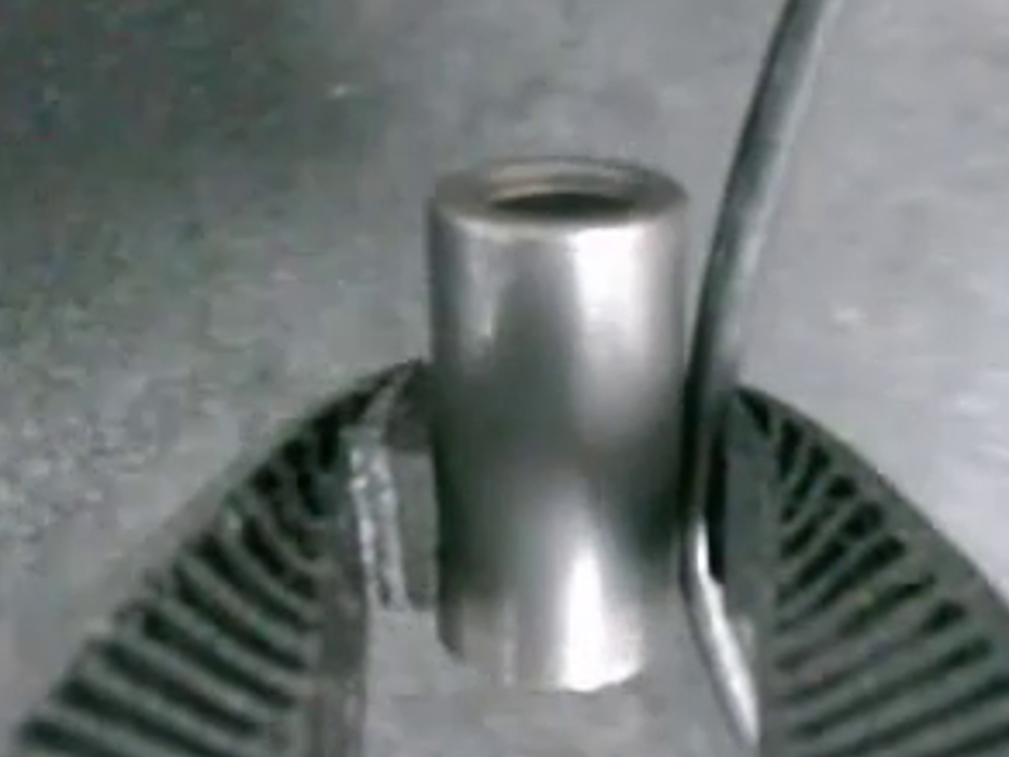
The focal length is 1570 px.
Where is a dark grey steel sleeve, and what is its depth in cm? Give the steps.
Position in the image: (558, 257)
Endpoints: (433, 425), (679, 425)
Size in the image = 679 - 433 = 246 px
Physical size ~ 1.9 cm
Depth = focal length * physical size / size in the image = 1570 * 1.9 / 246 = 12.1 cm
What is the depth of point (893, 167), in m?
0.185
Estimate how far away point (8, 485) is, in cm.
18.9
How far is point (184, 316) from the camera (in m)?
0.187
